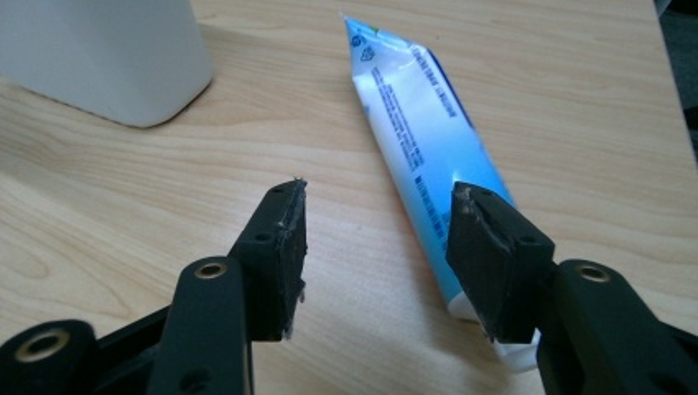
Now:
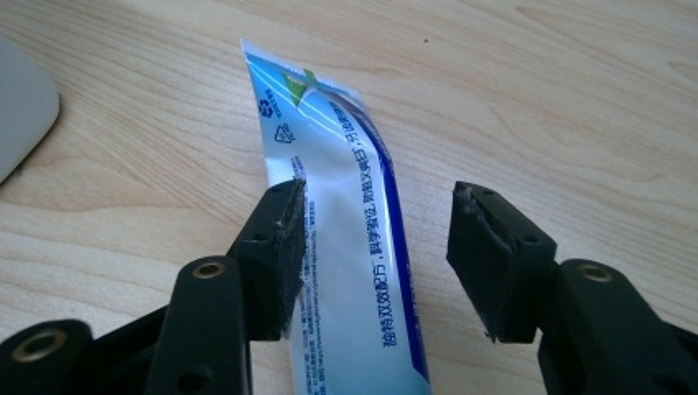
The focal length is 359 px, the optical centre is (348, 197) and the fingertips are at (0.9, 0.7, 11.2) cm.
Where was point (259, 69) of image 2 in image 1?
[352, 21]
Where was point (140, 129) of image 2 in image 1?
[262, 86]
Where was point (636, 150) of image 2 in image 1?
[586, 76]
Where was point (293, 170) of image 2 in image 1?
[374, 77]
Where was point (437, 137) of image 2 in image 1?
[455, 78]
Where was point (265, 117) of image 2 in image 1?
[355, 47]
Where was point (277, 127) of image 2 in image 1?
[363, 51]
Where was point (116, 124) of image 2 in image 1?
[246, 85]
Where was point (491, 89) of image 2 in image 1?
[484, 56]
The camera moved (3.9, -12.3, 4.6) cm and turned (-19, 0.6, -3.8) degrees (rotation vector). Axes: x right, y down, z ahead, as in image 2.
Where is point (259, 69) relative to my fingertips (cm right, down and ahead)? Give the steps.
Same point in image 1: (352, 21)
Lens distortion: small
Without the rotation = (352, 21) rotated by (19, -0.6, 3.8) degrees = (368, -162)
Shift in y = -162 − 69 = -231 px
Pixels from centre = -162 − 197 = -359 px
Depth = (focal length × move down − pixels from centre × move ahead) ÷ shift = (359 × (-12.3) − (-359) × 4.6) ÷ (-231) = (-4415.7 − (-1651.4)) ÷ (-231) = -2764.3 ÷ (-231) = 12.0 cm
Right of the camera = (x − centre x) × depth ÷ focal length = (259 − 348) × 12.0 ÷ 359 = -3.0 cm
Down from the camera = (y − centre y) × depth ÷ focal length = (69 − 197) × 12.0 ÷ 359 = -4.3 cm
Offset = (right, down, depth) − fingertips = (-3.0, -4.3, 12.0) − (0.9, 0.7, 11.2) = (-3.9, -5.0, 0.8) cm
Between the fingers? no
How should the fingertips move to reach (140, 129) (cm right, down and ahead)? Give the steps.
Same point in image 1: (262, 86)
Lens distortion: small
Without the rotation = (262, 86) rotated by (19, -0.6, 3.8) degrees = (255, -73)
Shift in y = -73 − 129 = -202 px
Pixels from centre = -73 − 197 = -270 px
Depth = (focal length × move down − pixels from centre × move ahead) ÷ shift = (359 × (-12.3) − (-270) × 4.6) ÷ (-202) = (-4415.7 − (-1242)) ÷ (-202) = -3173.7 ÷ (-202) = 15.7 cm
Right of the camera = (x − centre x) × depth ÷ focal length = (140 − 348) × 15.7 ÷ 359 = -9.1 cm
Down from the camera = (y − centre y) × depth ÷ focal length = (129 − 197) × 15.7 ÷ 359 = -3.0 cm
Offset = (right, down, depth) − fingertips = (-9.1, -3.0, 15.7) − (0.9, 0.7, 11.2) = (-10.0, -3.7, 4.5) cm
Between the fingers? no
